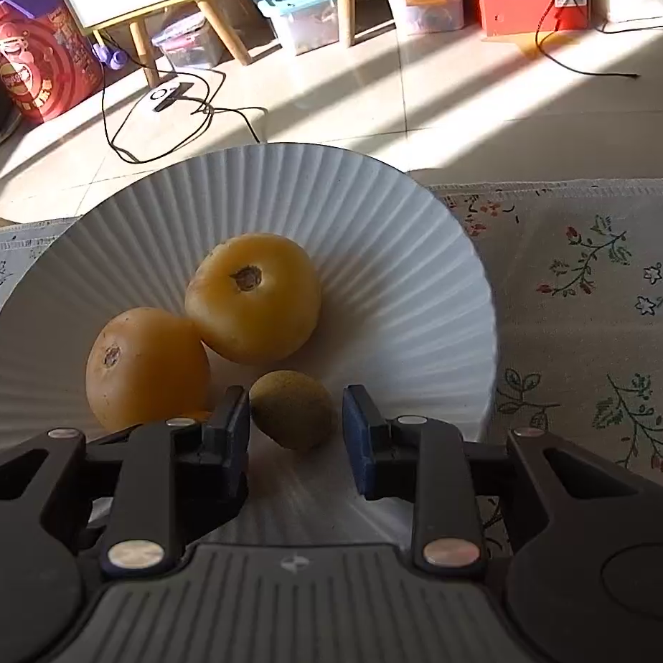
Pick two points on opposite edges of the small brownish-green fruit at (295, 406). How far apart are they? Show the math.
True size ≈ 2.2 cm
Endpoints: (266, 435), (320, 382)
Apparent size = sqrt((320 - 266)^2 + (435 - 382)^2) = 76 px
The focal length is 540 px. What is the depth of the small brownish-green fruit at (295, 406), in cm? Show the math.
Distance from the camera = focal length * true size / apparent size = 540 * 2.2 / 76 = 15.6 cm
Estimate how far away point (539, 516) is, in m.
0.063
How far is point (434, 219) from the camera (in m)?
0.187
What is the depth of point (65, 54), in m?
1.133
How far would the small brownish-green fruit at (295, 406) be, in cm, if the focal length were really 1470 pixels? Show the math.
Distance from the camera = focal length * true size / apparent size = 1470 * 2.2 / 76 = 42.6 cm
